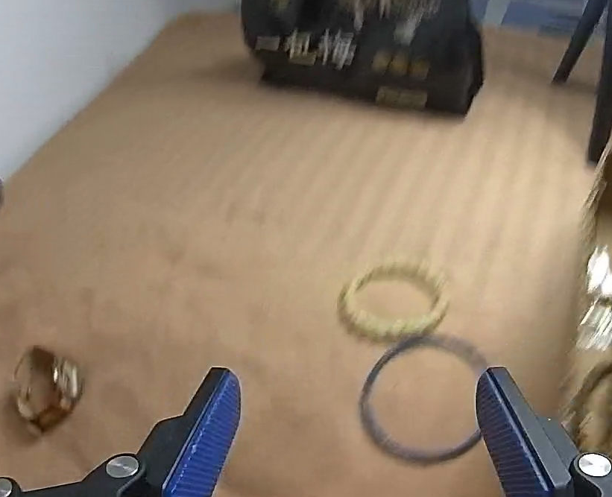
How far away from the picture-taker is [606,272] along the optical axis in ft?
0.78

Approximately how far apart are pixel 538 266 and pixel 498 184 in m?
0.08

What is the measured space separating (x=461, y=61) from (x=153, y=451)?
35.5 centimetres

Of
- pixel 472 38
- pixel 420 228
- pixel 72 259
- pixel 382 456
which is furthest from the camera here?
pixel 72 259

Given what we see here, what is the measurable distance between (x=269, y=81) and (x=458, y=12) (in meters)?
0.23

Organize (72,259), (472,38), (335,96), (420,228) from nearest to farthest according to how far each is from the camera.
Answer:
(420,228) < (472,38) < (72,259) < (335,96)

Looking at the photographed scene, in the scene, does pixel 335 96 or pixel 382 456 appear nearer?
pixel 382 456

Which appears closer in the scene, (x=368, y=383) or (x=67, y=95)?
(x=368, y=383)

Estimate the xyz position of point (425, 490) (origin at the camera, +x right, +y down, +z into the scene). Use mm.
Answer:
(55, 118, 196)

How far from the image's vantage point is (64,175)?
45.0cm

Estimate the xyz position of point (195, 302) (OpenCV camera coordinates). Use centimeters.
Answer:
(-7.5, 3.6, 30.3)

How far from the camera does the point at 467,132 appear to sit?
0.36 m

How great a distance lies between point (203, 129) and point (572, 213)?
0.34m

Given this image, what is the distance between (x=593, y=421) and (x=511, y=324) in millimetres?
75

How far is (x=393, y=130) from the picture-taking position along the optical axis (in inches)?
14.97

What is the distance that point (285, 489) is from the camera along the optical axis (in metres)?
0.21

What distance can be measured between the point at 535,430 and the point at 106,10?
67.9 centimetres

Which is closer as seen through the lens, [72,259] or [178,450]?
[178,450]

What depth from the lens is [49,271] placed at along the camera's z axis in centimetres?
35.7

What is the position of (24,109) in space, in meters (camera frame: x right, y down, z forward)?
(-0.363, -0.174, 0.485)

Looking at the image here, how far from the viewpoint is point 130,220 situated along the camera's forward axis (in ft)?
1.22

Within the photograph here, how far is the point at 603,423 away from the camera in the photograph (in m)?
0.18

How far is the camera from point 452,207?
310 mm
